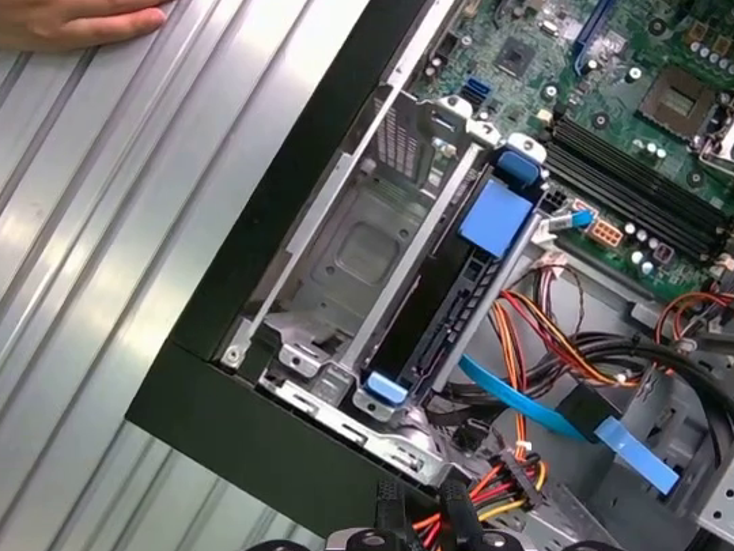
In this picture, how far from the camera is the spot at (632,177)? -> about 35.3 cm
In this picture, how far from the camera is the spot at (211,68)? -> about 39.5 cm
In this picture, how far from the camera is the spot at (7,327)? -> about 39.4 cm
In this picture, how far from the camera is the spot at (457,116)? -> about 22.3 cm
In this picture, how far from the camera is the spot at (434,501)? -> about 19.9 cm
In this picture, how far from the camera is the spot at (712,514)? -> about 20.6 cm
